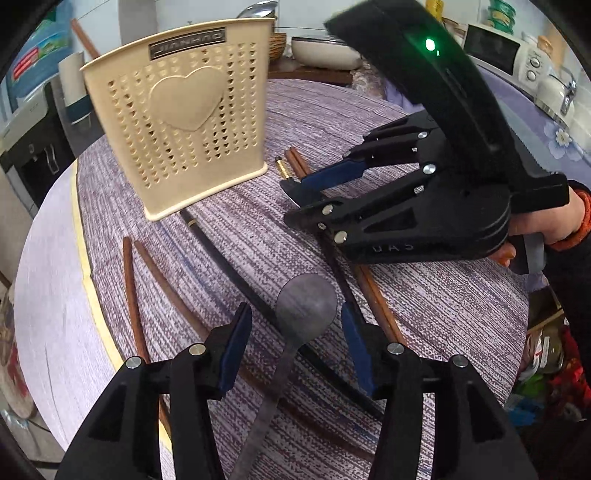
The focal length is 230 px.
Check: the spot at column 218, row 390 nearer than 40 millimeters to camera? no
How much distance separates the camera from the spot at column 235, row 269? approximately 152 millimeters
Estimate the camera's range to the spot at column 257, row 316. approximately 136 millimeters
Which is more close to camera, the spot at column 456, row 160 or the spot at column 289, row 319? the spot at column 456, row 160
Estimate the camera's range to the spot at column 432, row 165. approximately 86 millimeters
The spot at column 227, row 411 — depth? approximately 99 millimeters
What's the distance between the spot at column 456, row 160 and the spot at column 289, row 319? approximately 120 millimeters
